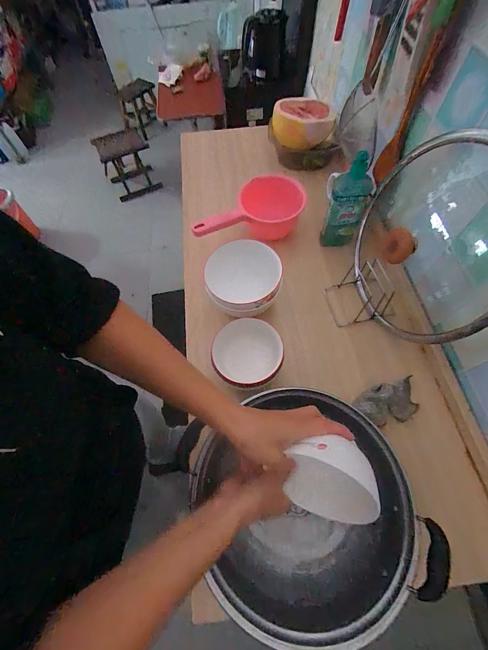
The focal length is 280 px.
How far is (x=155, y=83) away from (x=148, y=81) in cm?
8.2

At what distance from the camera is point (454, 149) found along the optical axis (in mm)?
486

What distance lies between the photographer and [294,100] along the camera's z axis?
30.58 inches

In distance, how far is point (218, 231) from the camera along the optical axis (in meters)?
0.618

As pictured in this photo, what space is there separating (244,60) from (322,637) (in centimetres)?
179.8

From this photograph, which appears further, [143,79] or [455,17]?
[143,79]

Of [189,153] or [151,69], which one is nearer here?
[189,153]

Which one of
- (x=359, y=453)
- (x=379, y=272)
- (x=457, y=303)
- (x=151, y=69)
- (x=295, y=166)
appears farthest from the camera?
(x=151, y=69)

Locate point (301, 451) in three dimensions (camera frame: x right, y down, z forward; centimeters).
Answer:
(6.1, 13.4, 29.6)

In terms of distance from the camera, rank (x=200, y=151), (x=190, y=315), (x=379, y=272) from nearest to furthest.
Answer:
(x=379, y=272), (x=190, y=315), (x=200, y=151)

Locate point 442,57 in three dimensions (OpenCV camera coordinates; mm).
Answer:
(313, -421, 439)

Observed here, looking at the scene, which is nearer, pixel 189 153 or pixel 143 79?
pixel 189 153

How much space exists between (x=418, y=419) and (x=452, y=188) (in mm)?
457

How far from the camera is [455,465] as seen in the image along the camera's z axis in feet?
1.598

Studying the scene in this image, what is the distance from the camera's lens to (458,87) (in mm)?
427

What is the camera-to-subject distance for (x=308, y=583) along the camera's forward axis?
35.9 centimetres

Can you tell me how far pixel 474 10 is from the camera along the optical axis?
1.251 ft

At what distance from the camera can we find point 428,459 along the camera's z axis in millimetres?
516

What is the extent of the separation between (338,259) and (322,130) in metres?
0.366

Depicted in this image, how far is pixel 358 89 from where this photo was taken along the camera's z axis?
593 mm

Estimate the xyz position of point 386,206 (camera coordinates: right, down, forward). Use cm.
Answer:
(27.8, -23.0, 54.4)

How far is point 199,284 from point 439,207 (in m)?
0.538

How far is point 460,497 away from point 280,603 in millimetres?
344
